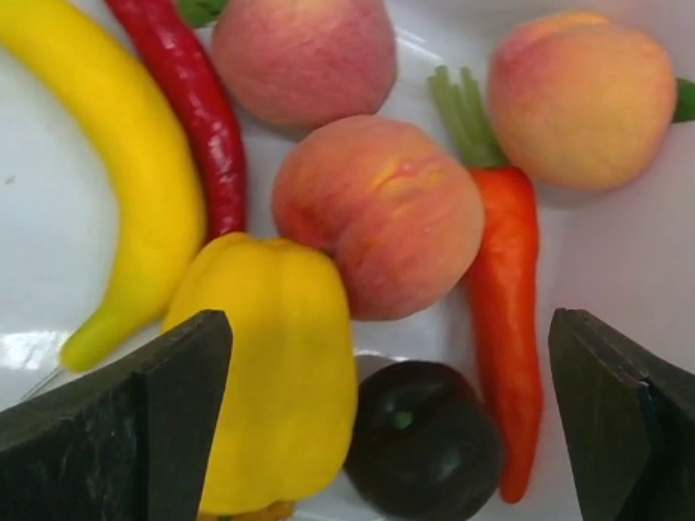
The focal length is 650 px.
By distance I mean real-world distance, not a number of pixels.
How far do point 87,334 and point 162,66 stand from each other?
0.336 ft

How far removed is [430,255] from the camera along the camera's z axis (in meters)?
0.228

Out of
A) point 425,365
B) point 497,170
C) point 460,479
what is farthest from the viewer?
point 497,170

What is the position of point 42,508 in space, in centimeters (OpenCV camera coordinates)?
(-3.5, 2.9, 8.0)

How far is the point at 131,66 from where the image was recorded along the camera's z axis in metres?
0.245

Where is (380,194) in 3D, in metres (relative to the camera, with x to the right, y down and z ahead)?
(0.012, -0.023, 0.224)

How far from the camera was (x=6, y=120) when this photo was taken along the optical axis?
262 millimetres

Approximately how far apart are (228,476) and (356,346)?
3.69 inches

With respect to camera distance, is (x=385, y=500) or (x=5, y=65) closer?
(x=385, y=500)

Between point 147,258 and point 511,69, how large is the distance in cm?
15.5

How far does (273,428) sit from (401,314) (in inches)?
2.44

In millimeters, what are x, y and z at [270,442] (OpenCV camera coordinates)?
(-23, 57, 209)

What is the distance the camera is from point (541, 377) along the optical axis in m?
0.275

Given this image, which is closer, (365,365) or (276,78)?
(276,78)

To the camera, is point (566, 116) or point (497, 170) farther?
point (497, 170)

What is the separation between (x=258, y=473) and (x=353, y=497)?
8.4 centimetres

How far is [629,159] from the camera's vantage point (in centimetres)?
24.1

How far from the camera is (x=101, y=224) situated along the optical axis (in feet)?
0.874

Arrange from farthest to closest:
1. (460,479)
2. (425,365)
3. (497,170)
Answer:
(497,170)
(425,365)
(460,479)

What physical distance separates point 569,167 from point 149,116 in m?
0.159

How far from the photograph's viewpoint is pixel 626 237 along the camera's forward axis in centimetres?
25.9

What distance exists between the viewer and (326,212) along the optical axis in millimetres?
229

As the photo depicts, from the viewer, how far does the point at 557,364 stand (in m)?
0.143
